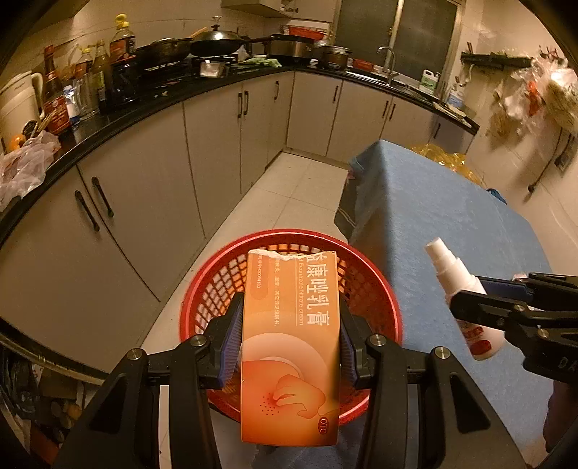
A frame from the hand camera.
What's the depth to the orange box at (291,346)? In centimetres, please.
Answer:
Close to 9.1 centimetres.
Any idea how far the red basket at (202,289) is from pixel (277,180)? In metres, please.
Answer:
Just about 1.433 metres.
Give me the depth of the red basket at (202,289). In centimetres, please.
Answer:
It's about 20.3 centimetres away.
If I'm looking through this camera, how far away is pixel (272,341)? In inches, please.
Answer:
3.7 inches from the camera.
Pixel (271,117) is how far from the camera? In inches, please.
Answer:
It's 51.1 inches away.
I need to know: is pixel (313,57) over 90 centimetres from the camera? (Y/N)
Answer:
Y
